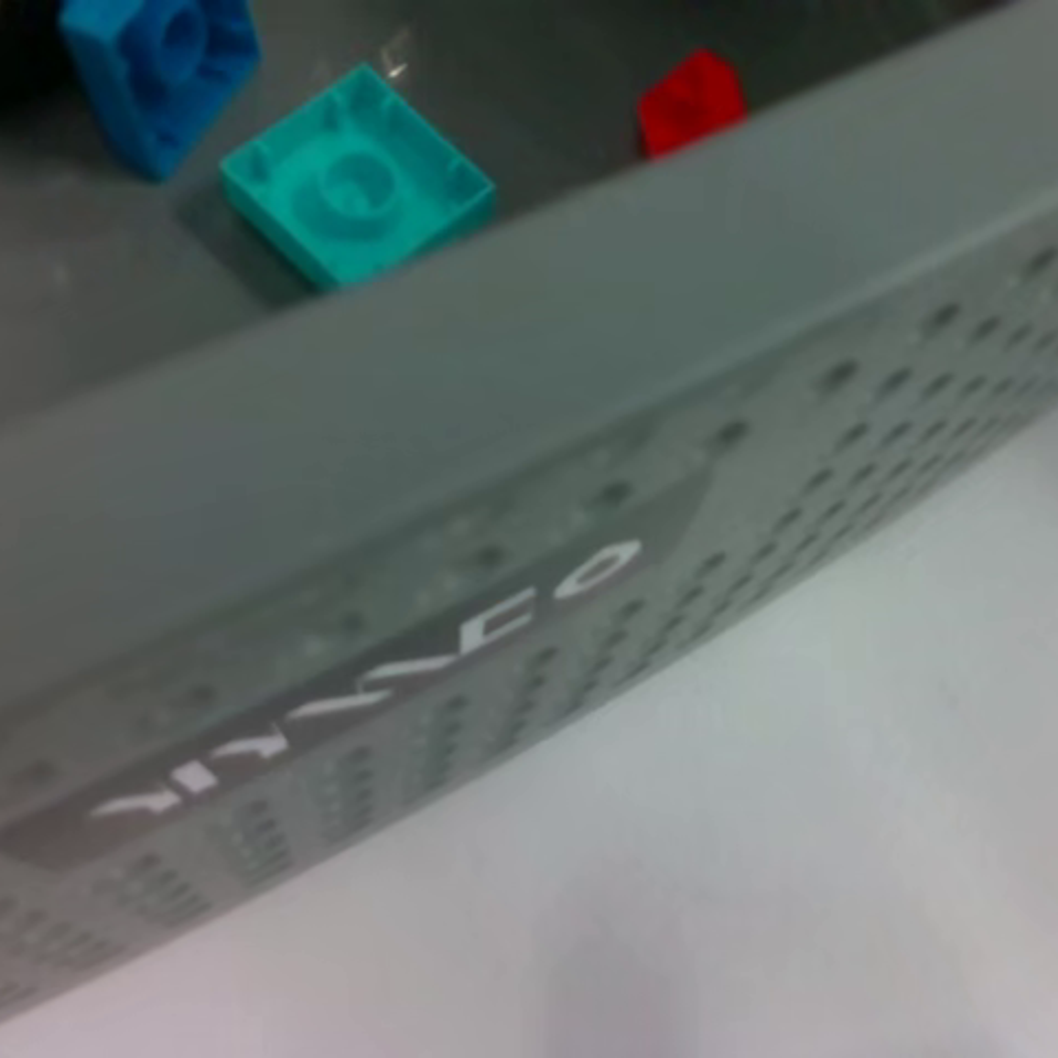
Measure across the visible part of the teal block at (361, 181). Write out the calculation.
Actual span ~ 3.2 cm
Edges: (286, 256), (425, 118)
Span in the image = sqrt((425 - 286)**2 + (256 - 118)**2) = 196 px
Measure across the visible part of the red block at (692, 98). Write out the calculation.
Actual span ~ 1.9 cm
Edges: (639, 125), (738, 76)
Span in the image = sqrt((738 - 639)**2 + (125 - 76)**2) = 110 px
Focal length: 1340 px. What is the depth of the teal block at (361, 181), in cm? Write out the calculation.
Distance from the camera = focal length * actual span / span in the image = 1340 * 3.2 / 196 = 21.9 cm
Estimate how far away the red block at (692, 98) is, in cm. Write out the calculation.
Distance from the camera = focal length * actual span / span in the image = 1340 * 1.9 / 110 = 23.1 cm
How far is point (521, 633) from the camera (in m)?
0.111
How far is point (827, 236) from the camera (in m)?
0.062
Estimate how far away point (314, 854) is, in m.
0.165
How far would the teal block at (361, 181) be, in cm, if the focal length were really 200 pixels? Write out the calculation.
Distance from the camera = focal length * actual span / span in the image = 200 * 3.2 / 196 = 3.3 cm
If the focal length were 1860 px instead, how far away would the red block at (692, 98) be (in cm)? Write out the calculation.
Distance from the camera = focal length * actual span / span in the image = 1860 * 1.9 / 110 = 32.1 cm
